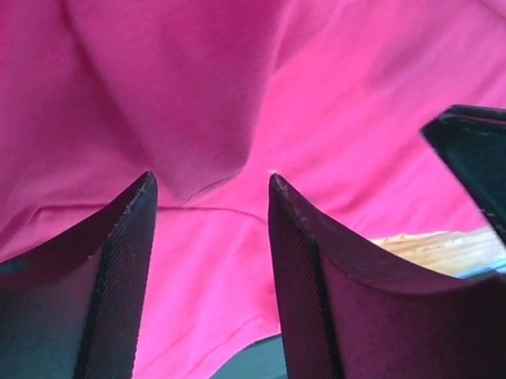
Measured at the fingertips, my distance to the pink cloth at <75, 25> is 0.068 m.
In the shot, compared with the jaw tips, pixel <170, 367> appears lower.
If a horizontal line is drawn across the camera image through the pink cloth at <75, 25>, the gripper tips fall below it.
